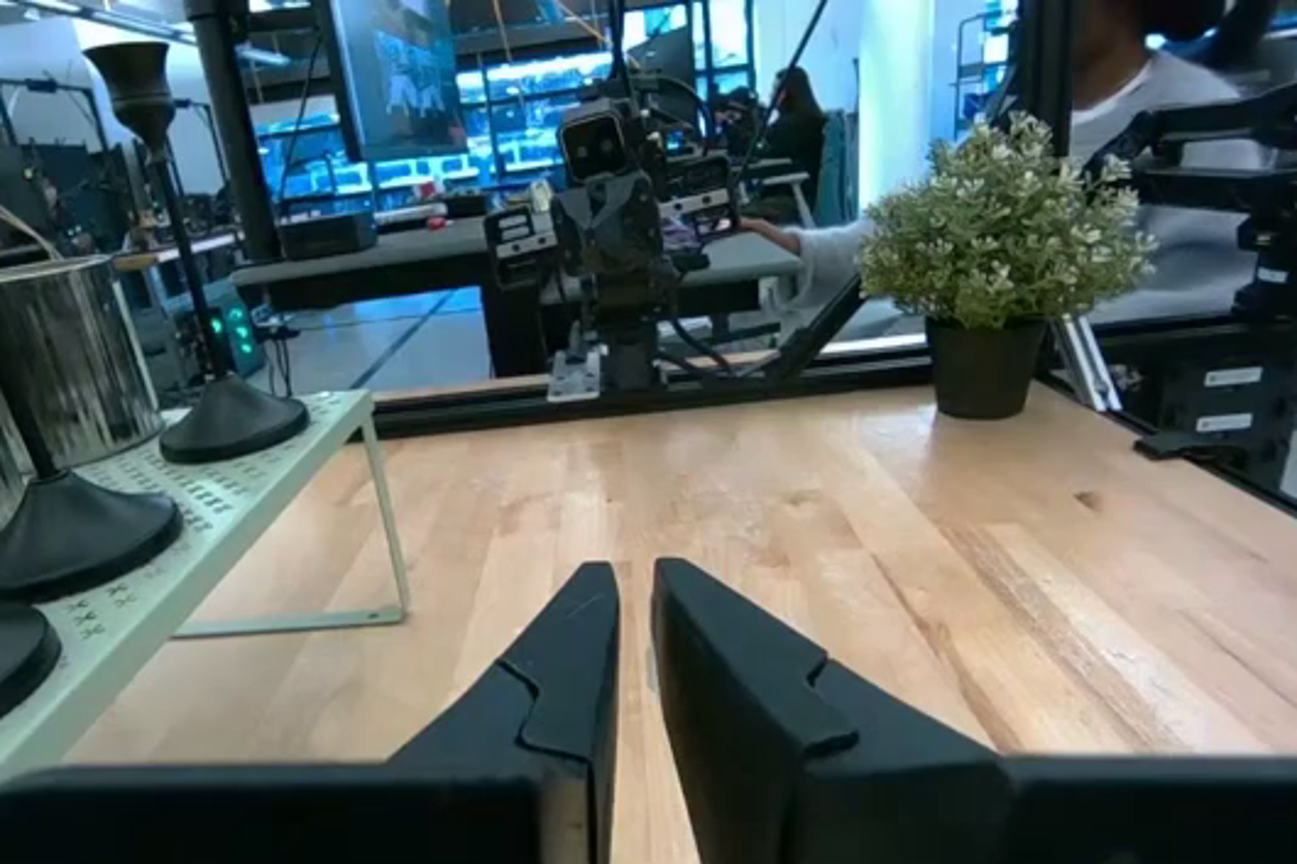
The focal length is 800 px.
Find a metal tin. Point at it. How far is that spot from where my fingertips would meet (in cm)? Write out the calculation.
Where the fingertips would meet: at (625, 587), depth ≈ 11.0 cm
Metal tin: at (52, 302), depth ≈ 35.2 cm
Ahead = object depth − fingertip depth = 35.2 − 11.0 = 24.2 cm
Right of the fingertips ≈ -23.3 cm
Down from the fingertips ≈ -8.5 cm
Total distance = √(ahead² + right² + down²) = √(24.2² + (-23.3)² + (-8.5)²) = 34.7 cm
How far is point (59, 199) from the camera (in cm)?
341.0
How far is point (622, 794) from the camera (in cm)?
32.1
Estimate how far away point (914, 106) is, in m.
3.720
